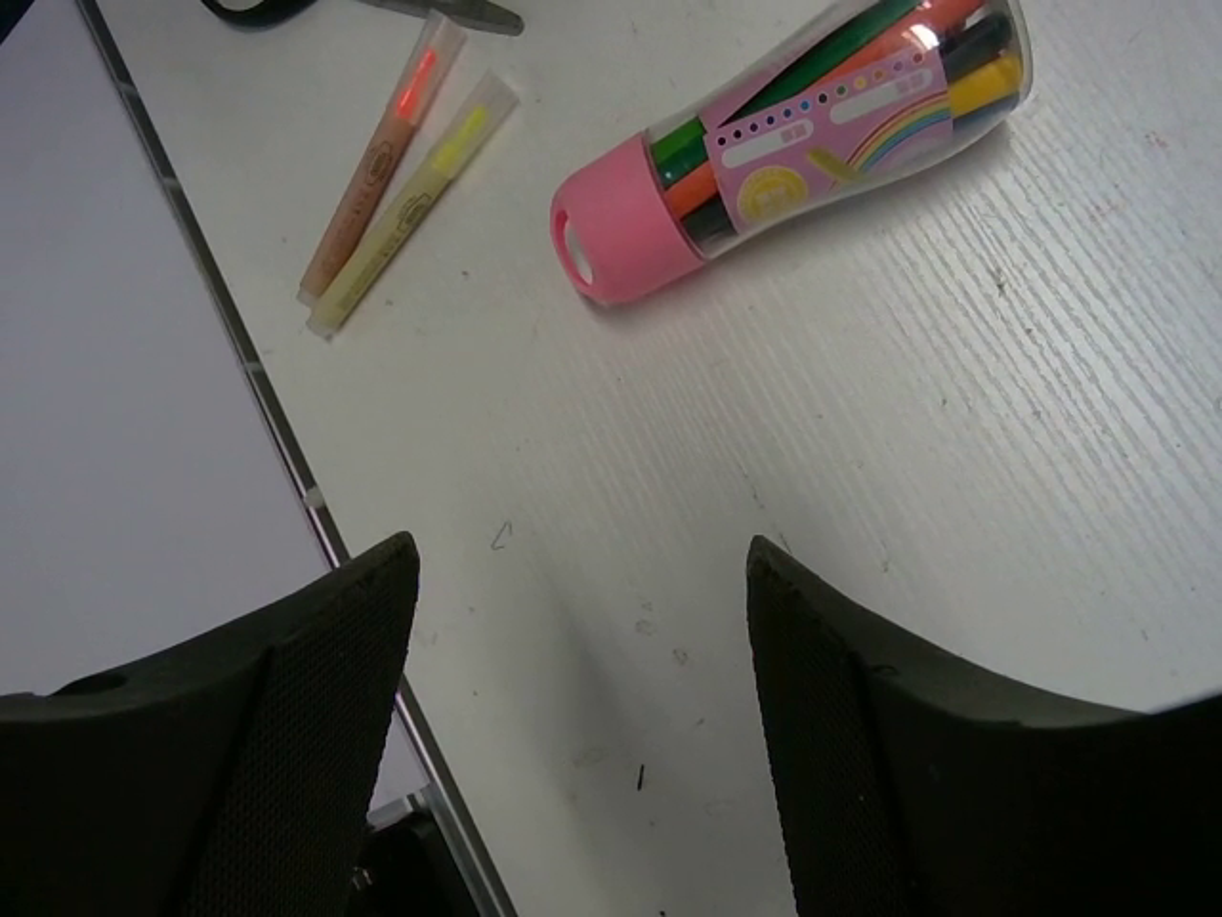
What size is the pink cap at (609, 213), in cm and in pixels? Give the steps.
Physical size ≈ 4.0 cm
Endpoints: (587, 167), (647, 293)
Size in pixels = √((647 − 587)² + (293 − 167)²) = 140 px
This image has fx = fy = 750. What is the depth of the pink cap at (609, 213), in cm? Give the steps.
Distance = focal length × physical size / size in pixels = 750 × 4.0 / 140 = 21.4 cm
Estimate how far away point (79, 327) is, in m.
0.351
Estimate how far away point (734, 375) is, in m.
0.240
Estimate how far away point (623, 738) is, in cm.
25.9
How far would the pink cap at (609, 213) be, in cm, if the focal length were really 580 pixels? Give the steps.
Distance = focal length × physical size / size in pixels = 580 × 4.0 / 140 = 16.6 cm
